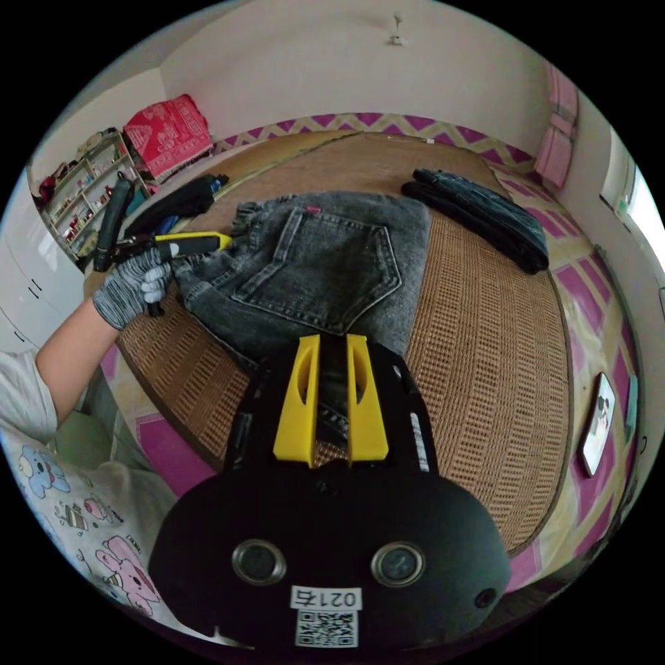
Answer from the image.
So is the surface at [312, 179] further from the camera than 840 mm, would you say? Answer yes or no.
Answer:
no
So is the surface at [235, 392] further from the camera than 500 mm, would you say? Answer yes or no.
Answer:
no
So is the surface at [391, 463] further from the camera than 100 mm, would you say? Answer yes or no.
Answer:
no
So is the surface at [193, 204] further from the camera than 300 mm, would you say? Answer yes or no.
Answer:
yes
So is the surface at [313, 167] further from the camera than 500 mm, would you say? Answer yes or no.
Answer:
yes
So is the surface at [165, 347] further from the camera than 590 mm, would you say? Answer yes or no.
Answer:
no
Depth estimate for the surface at [490, 454], please. Use millimetres.
Answer:
about 176 mm
